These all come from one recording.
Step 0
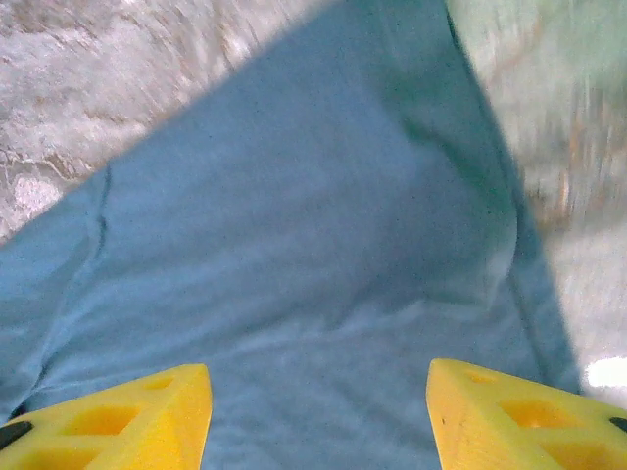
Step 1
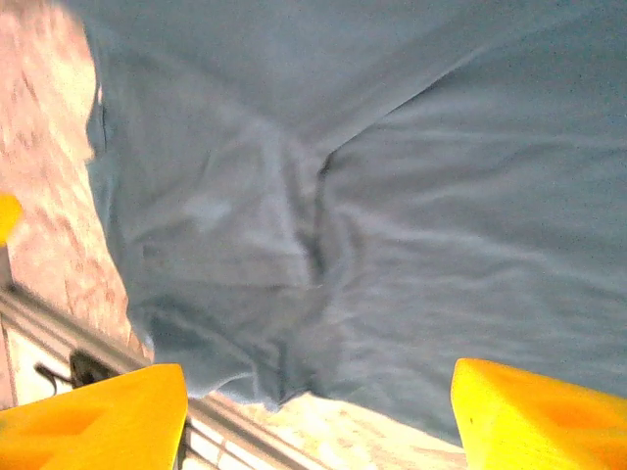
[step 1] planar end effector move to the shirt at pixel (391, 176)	0.044 meters to the right, 0.008 meters up
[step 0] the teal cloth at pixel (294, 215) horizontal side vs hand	left
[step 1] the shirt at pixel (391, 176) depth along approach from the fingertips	0.146 meters
